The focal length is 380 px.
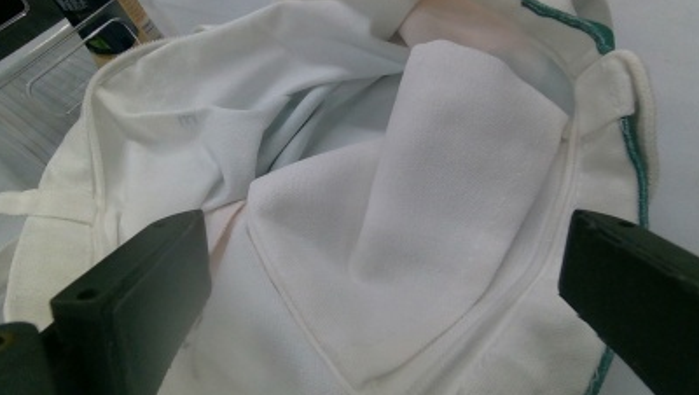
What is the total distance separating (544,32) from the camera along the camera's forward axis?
6.42 inches

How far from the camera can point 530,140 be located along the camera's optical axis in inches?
6.18

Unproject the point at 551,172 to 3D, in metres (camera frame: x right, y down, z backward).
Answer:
(0.084, -0.011, -0.157)

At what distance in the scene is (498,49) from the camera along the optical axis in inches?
7.44

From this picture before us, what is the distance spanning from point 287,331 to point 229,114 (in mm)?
135

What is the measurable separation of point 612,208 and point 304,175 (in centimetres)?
11.8

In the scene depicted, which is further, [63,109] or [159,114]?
[63,109]

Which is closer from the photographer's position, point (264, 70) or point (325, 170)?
point (325, 170)

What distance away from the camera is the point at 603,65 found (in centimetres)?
14.1

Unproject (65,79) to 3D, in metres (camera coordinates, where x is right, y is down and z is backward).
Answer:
(-0.294, -0.122, -0.389)

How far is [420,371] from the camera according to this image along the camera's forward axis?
106 millimetres

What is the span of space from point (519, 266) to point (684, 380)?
8.3cm

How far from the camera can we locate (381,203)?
0.153 metres

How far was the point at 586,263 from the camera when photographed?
0.269 feet

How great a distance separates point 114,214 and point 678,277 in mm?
229

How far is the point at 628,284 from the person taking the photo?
72 mm

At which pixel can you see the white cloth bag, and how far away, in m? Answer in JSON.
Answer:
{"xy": [345, 215], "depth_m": 0.156}

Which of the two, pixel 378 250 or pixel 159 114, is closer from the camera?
pixel 378 250
